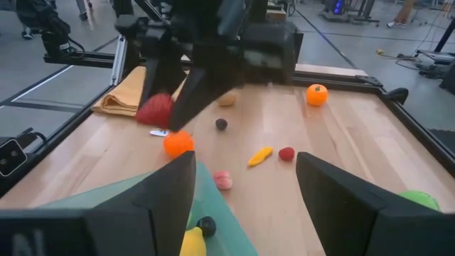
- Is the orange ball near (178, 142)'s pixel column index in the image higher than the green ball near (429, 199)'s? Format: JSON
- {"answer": "no"}
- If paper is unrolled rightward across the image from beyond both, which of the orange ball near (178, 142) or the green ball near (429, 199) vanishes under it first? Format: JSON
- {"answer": "the orange ball"}
